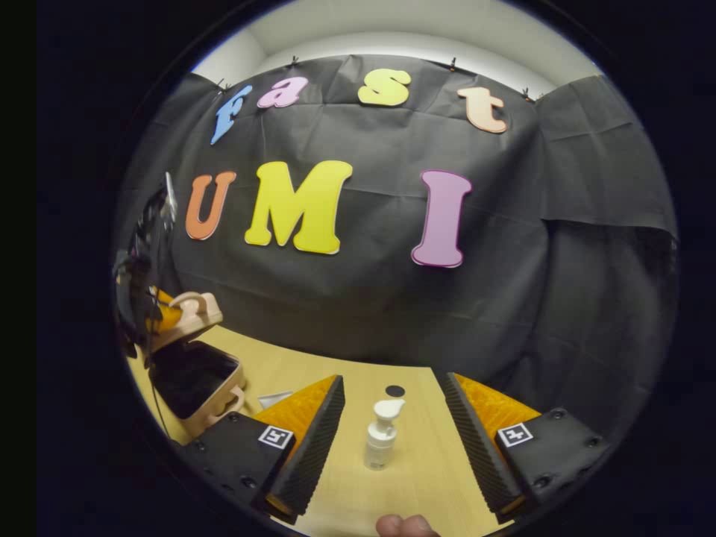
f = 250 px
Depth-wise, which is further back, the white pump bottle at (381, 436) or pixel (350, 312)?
pixel (350, 312)

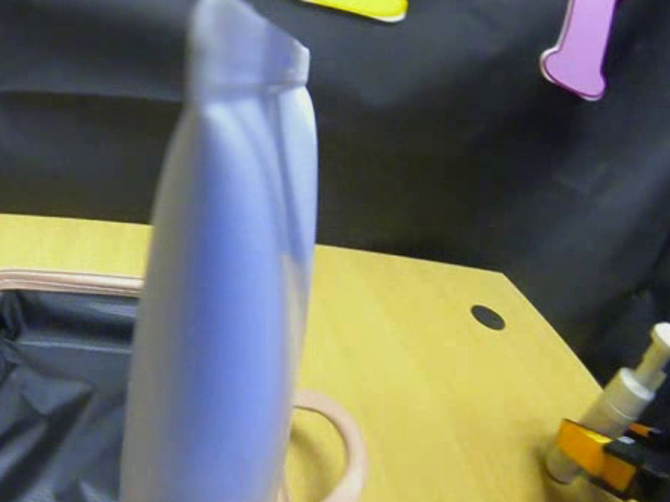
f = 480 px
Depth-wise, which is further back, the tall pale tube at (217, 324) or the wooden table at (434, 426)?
wooden table

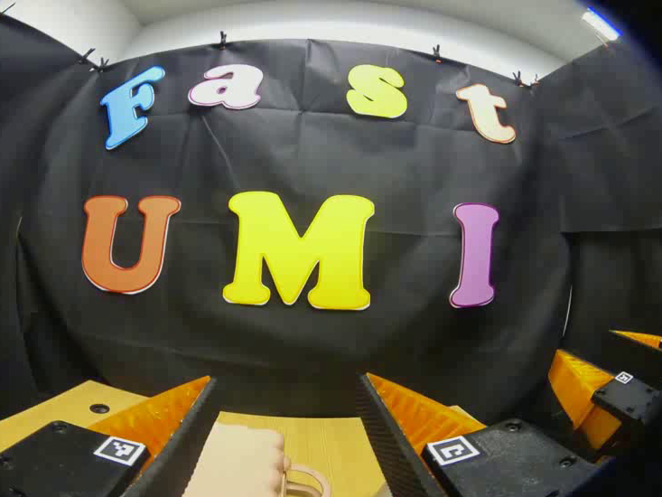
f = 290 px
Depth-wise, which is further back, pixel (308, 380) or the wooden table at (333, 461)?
pixel (308, 380)

